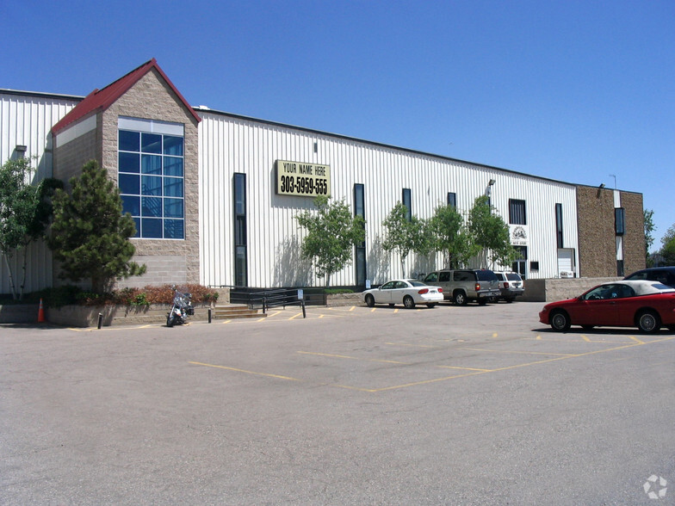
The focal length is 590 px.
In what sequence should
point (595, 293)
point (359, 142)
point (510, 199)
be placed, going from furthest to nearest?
1. point (510, 199)
2. point (359, 142)
3. point (595, 293)

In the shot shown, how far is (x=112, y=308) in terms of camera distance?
74.8 feet

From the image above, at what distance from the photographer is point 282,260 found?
34.6m

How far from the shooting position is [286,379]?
1098 cm

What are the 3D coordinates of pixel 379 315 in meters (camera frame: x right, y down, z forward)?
(1.92, 2.87, 27.25)

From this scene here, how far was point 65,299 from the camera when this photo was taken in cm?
2386

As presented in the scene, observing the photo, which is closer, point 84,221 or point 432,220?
point 84,221

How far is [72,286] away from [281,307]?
35.5 ft

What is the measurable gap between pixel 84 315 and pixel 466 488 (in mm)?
20414

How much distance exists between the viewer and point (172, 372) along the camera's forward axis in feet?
39.6

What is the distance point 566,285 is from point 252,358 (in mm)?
31633

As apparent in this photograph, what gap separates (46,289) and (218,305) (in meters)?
7.38

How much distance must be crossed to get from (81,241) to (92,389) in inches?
556

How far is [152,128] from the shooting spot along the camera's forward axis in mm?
25734

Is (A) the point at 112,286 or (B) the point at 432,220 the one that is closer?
(A) the point at 112,286

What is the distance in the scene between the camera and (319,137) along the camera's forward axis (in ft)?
122

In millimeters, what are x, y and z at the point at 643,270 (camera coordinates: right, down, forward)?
(12933, 746, 25078)

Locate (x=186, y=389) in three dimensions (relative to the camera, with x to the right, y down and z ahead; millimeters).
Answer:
(-2598, 2346, 10203)

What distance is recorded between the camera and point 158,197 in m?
25.8

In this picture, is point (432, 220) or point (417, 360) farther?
point (432, 220)

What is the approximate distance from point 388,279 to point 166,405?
32.0 metres

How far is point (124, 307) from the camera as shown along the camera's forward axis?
75.9 feet

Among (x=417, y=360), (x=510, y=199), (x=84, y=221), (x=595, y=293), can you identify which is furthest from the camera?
(x=510, y=199)
